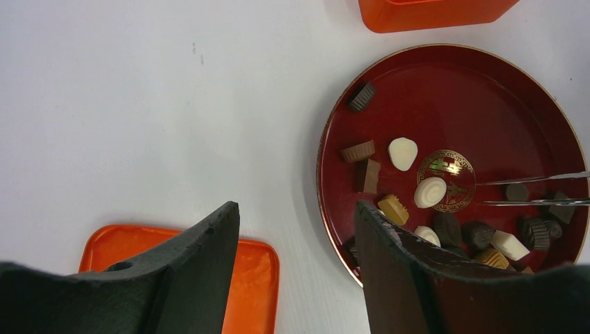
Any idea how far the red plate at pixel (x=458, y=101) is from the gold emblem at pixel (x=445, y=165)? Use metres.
Close to 0.080 metres.
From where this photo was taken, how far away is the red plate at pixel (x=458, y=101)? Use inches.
Approximately 13.8 inches.
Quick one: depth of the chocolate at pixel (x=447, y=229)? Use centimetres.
31.1 centimetres, roughly.
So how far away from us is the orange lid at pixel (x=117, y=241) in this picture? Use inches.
That's 11.5 inches.
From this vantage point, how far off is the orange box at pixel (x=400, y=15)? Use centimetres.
Somewhere near 32.7 centimetres.
